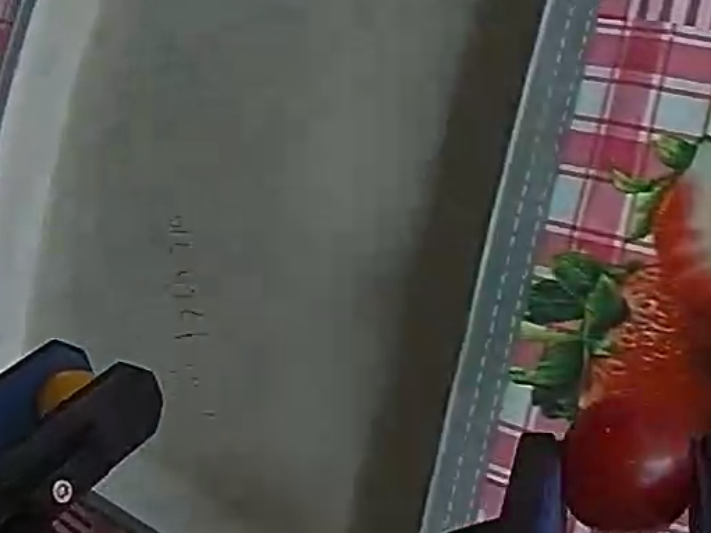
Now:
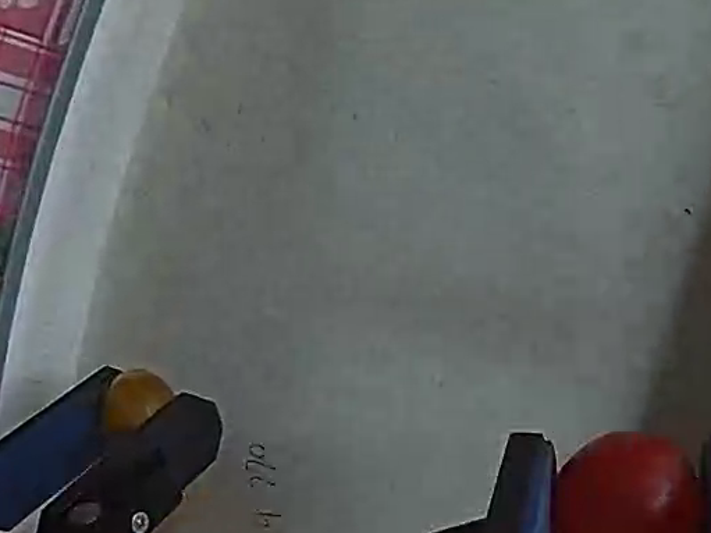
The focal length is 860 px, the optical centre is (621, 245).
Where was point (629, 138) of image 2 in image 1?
out of view
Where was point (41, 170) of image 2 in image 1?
[20, 38]
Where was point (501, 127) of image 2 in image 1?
out of view
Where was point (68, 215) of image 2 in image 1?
[42, 77]
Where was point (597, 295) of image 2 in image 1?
[421, 38]
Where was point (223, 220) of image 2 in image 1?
[159, 58]
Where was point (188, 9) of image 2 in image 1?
out of view
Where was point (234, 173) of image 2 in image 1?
[167, 22]
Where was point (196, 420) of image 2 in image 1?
moved
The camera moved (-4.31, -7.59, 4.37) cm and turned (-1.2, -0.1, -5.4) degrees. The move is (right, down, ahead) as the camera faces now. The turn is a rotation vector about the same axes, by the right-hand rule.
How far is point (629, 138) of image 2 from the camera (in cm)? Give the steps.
In image 1: out of view, so can't triangulate
Depth ≈ 18.0 cm
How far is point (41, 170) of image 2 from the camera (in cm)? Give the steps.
In image 1: (20, 38)
Lens distortion: too large to triangulate
Depth ≈ 19.4 cm
